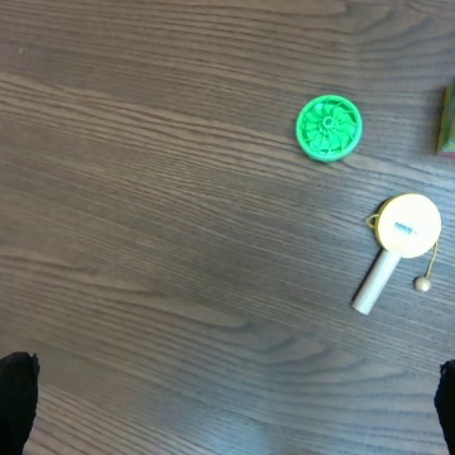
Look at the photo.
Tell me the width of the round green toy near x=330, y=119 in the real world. I'd estimate 5.1 centimeters.
